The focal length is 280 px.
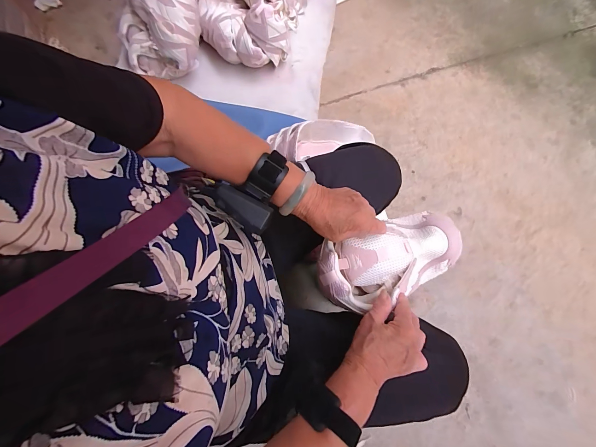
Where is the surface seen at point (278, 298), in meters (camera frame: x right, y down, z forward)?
(-0.027, 0.105, 0.391)

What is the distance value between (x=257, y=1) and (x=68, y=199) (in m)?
0.995

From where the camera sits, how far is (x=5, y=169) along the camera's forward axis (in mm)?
153

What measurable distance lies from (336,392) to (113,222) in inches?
10.24

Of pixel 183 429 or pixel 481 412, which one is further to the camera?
pixel 481 412

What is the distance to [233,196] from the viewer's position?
326 mm

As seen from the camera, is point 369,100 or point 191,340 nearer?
point 191,340

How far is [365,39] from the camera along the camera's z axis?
1095 mm

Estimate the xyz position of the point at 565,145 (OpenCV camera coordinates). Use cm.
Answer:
(94.1, -27.3, 98.6)

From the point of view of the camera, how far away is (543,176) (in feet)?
3.136

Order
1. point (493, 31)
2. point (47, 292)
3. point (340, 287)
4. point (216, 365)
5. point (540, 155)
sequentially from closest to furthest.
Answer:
point (47, 292)
point (216, 365)
point (340, 287)
point (540, 155)
point (493, 31)

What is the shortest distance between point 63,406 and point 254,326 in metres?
0.183

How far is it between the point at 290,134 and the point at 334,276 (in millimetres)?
334

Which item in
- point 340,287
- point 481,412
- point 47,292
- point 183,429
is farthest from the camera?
point 481,412

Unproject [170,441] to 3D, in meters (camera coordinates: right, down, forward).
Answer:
(-0.089, 0.152, 0.195)

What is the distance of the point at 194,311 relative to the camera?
239mm

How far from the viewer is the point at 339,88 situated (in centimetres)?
102.0

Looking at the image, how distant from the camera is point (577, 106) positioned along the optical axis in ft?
3.374

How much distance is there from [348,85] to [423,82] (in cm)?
29.2

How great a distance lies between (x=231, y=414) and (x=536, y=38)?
160.9 cm

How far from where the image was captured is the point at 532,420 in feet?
2.364

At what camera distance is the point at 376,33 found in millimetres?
1107

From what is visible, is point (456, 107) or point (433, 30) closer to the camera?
point (456, 107)
